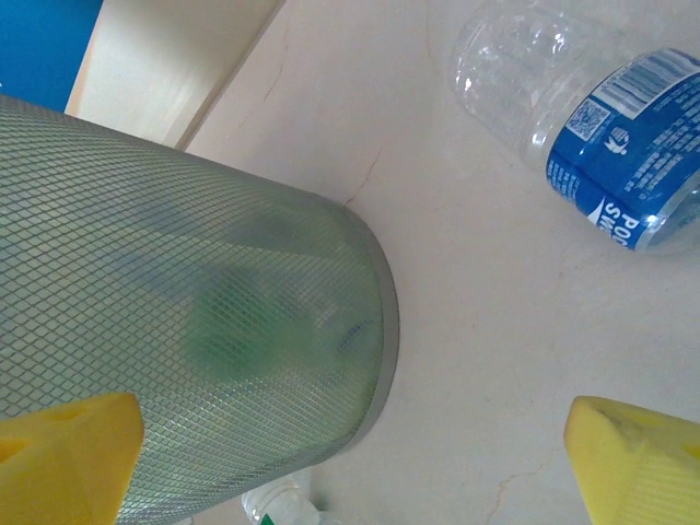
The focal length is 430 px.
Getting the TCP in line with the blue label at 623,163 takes 92 mm to the right and 37 mm up.
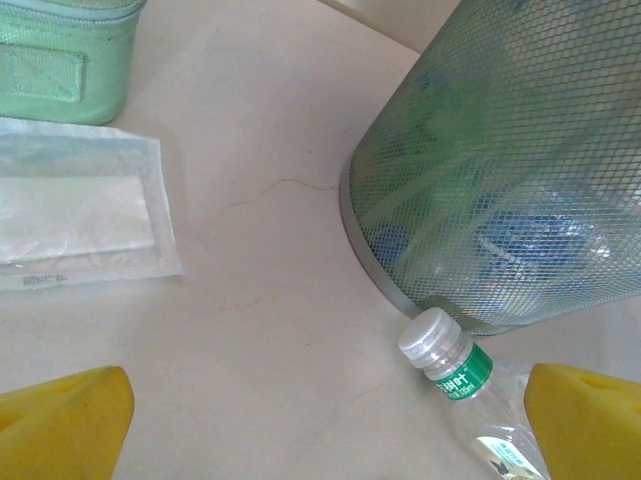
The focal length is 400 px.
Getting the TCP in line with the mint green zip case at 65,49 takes 131 mm to the left and 73 mm up.
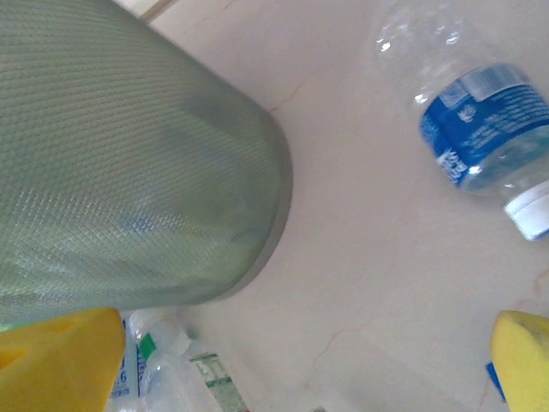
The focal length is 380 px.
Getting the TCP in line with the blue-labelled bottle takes 91 mm to the right and 18 mm up.
